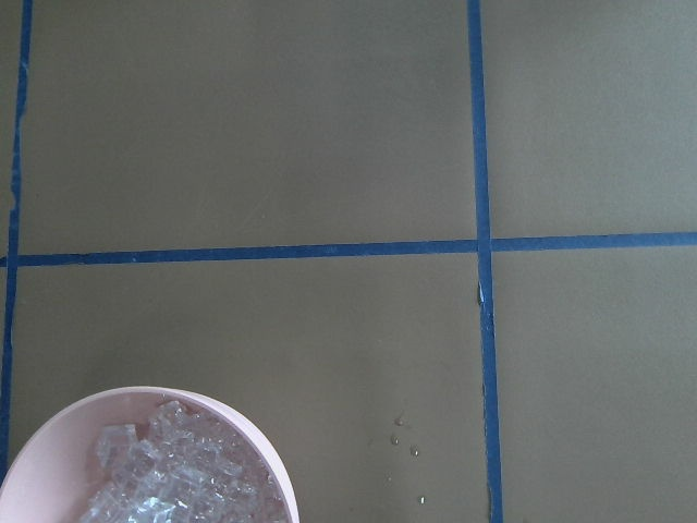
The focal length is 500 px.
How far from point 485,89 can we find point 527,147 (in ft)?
0.19

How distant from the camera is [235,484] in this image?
14.14 inches

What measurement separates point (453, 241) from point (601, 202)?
11.7cm

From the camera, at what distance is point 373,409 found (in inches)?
15.51

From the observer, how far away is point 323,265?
0.41 m

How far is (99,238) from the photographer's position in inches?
17.10

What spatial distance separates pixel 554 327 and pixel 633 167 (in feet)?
0.45

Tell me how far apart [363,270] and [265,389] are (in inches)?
4.88

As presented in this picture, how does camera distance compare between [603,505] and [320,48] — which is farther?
[320,48]

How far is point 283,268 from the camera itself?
41.3 cm

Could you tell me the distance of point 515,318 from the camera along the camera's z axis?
389 mm

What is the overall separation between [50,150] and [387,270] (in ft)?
1.04

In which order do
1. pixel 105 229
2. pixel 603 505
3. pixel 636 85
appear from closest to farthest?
pixel 603 505 < pixel 636 85 < pixel 105 229

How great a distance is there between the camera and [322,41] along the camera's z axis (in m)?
0.43

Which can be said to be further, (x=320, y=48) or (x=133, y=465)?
(x=320, y=48)

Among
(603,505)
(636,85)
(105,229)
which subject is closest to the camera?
(603,505)

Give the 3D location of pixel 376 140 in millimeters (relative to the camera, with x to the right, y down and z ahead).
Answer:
(22, -99, 415)

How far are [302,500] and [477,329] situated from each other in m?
0.19

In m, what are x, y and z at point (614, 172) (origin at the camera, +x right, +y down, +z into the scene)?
(0.206, -0.068, 0.390)

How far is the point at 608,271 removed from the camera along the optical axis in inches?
15.12

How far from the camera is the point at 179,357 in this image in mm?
416

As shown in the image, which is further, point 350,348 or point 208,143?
point 208,143

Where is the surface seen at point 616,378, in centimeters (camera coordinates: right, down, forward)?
(20.0, 8.9, 37.6)
